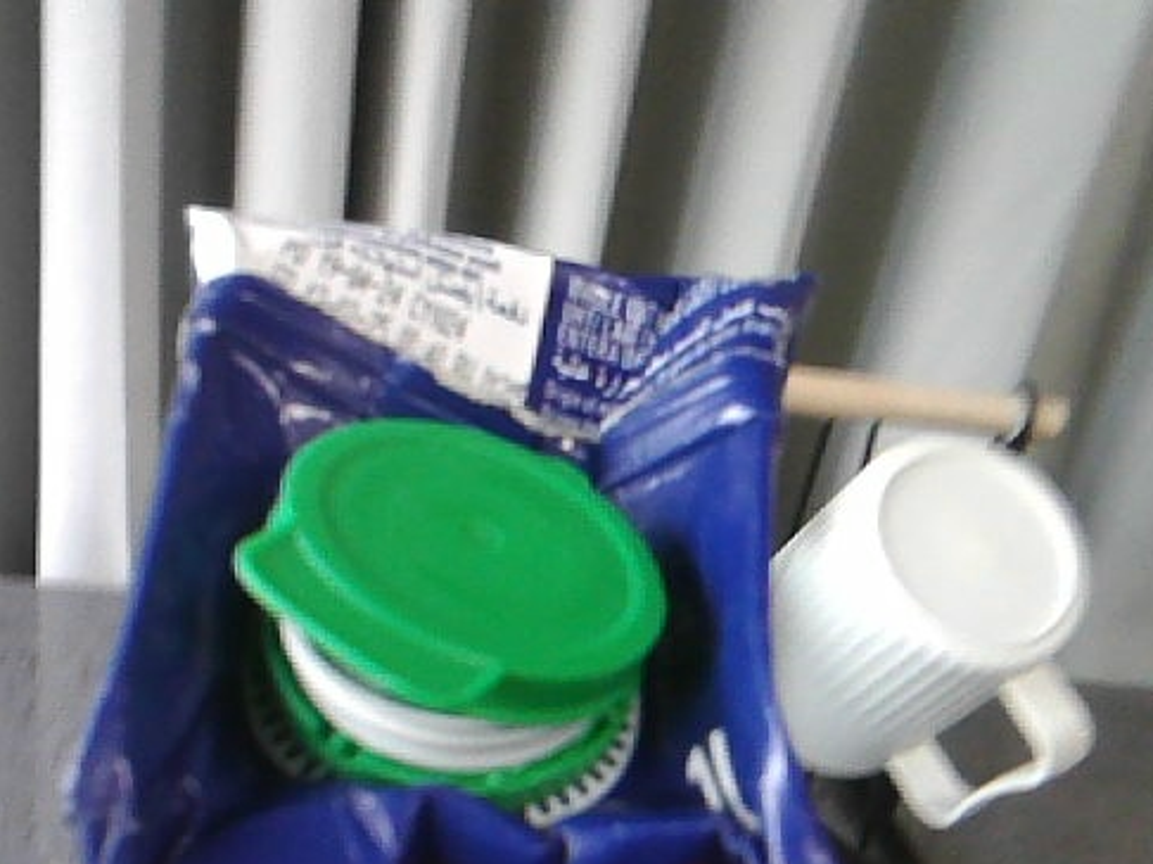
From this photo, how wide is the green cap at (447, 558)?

0.027m

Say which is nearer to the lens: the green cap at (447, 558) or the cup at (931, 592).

The green cap

